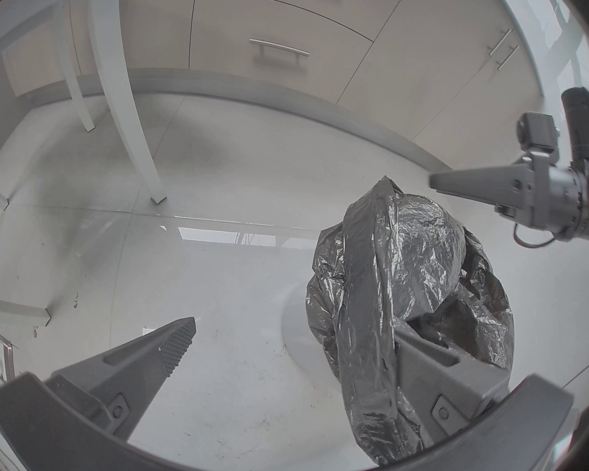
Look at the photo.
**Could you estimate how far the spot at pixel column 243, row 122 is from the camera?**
19.0 inches or so.

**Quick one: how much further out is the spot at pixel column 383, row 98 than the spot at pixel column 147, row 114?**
by 4.7 inches

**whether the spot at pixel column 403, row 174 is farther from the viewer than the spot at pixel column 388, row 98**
yes

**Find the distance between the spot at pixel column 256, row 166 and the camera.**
Roughly 17.0 inches from the viewpoint.

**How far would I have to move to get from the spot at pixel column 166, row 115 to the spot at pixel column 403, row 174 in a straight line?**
It comes to 36.1 inches.

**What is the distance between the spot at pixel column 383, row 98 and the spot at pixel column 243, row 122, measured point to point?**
My estimate is 18.3 inches.

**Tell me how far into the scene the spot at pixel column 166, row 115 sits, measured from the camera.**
Roughly 15.5 inches.

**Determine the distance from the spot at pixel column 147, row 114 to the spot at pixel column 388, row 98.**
29.7 inches or so.

